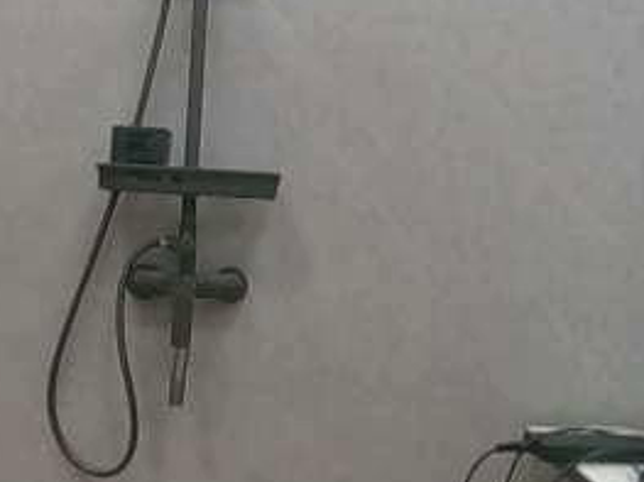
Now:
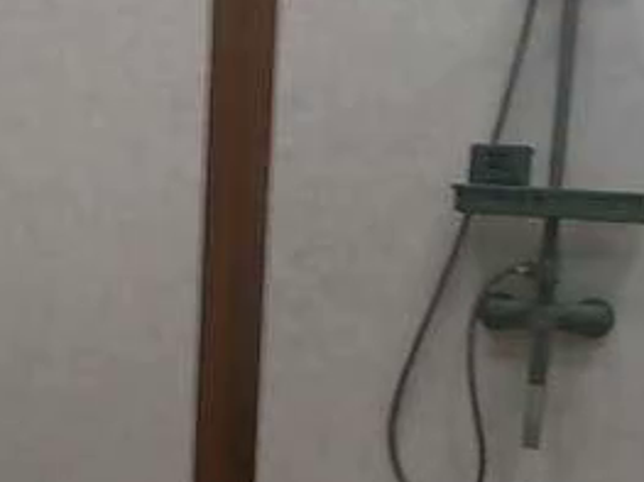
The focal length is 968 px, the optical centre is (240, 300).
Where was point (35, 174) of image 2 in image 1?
out of view
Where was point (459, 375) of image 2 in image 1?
[111, 343]
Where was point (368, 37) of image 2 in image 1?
[16, 21]
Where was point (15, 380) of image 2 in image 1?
out of view
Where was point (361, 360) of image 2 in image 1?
[18, 334]
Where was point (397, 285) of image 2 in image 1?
[51, 260]
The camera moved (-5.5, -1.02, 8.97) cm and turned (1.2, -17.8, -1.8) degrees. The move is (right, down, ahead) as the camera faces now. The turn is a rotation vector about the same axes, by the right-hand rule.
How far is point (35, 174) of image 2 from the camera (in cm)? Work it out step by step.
In image 1: out of view, so can't triangulate
Depth ≈ 173.0 cm
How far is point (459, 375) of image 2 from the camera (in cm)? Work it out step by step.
In image 1: (111, 343)
Lens distortion: small
Without the rotation = (111, 343) rotated by (-1.2, 17.8, 1.8) degrees = (413, 365)
Disparity in x = 413 - 459 = -46 px
Pixels from centre = 413 - 240 = 173 px
Depth = (focal length × move right - pixels from centre × move ahead) / disparity = (968 × (-5.5) - 173 × 8.97) / (-46) = (-5324 - 1551.81) / (-46) = -6875.81 / (-46) = 149.5 cm
